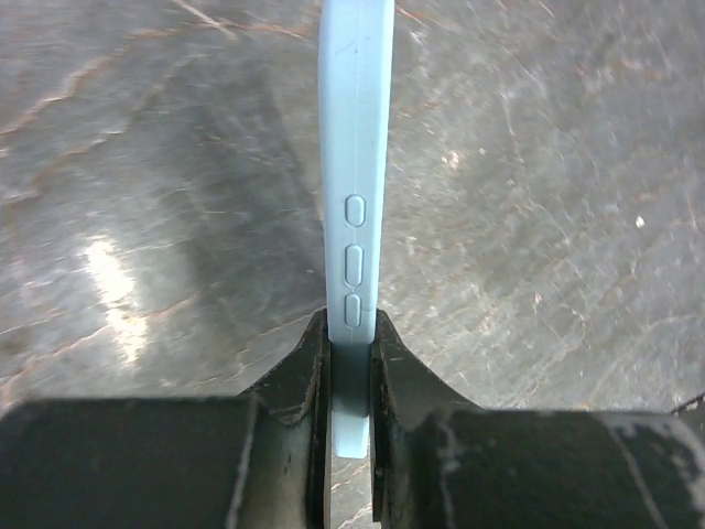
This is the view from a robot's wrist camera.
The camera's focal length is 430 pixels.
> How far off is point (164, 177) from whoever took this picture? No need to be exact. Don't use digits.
eighteen centimetres
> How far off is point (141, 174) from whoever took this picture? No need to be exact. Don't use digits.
eighteen centimetres
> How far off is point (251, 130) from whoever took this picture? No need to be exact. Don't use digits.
nineteen centimetres
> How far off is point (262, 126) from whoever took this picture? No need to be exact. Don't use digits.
twenty centimetres
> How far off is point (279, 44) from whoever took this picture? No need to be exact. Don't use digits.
nineteen centimetres
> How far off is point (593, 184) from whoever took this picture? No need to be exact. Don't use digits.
twenty-seven centimetres
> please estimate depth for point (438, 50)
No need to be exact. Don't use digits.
twenty-two centimetres
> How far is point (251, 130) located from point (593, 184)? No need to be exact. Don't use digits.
twenty-one centimetres
